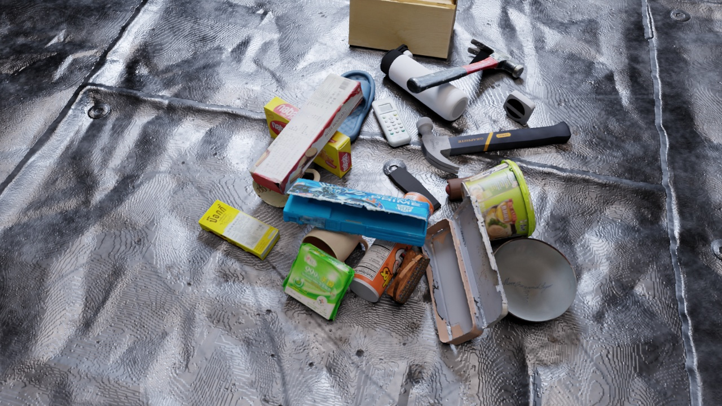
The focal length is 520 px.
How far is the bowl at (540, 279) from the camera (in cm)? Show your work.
Edge pixels: (533, 238), (533, 322)
Real size parallel to the image plane ~ 14.4 cm
Size in pixels = 322 - 238 = 84 px
Depth = focal length * real size / size in pixels = 520 * 14.4 / 84 = 89.1 cm
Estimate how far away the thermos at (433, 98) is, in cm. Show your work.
Edge pixels: (386, 53), (462, 114)
Real size parallel to the image plane ~ 21.9 cm
Size in pixels = sqrt((462 - 386)**2 + (114 - 53)**2) = 97 px
Depth = focal length * real size / size in pixels = 520 * 21.9 / 97 = 117.4 cm
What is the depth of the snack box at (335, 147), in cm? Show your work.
Edge pixels: (264, 110), (351, 161)
Real size parallel to the image plane ~ 20.9 cm
Size in pixels = sqrt((351 - 264)**2 + (161 - 110)**2) = 101 px
Depth = focal length * real size / size in pixels = 520 * 20.9 / 101 = 107.6 cm
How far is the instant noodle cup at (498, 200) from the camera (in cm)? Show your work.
Edge pixels: (493, 167), (527, 236)
Real size parallel to the image plane ~ 13.8 cm
Size in pixels = sqrt((527 - 493)**2 + (236 - 167)**2) = 77 px
Depth = focal length * real size / size in pixels = 520 * 13.8 / 77 = 93.2 cm
